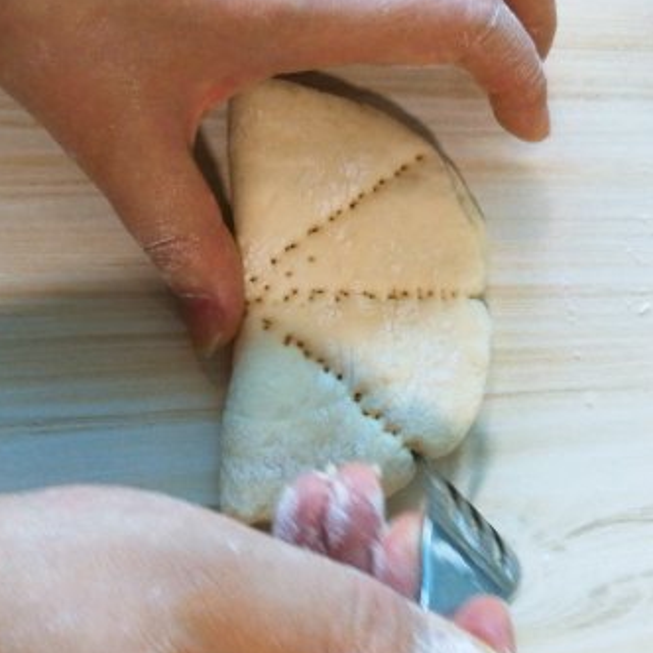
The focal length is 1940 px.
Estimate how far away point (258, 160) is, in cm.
46.1
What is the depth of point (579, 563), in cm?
47.3
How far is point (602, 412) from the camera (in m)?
0.48
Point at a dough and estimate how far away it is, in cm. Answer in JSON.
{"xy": [347, 294], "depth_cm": 46.1}
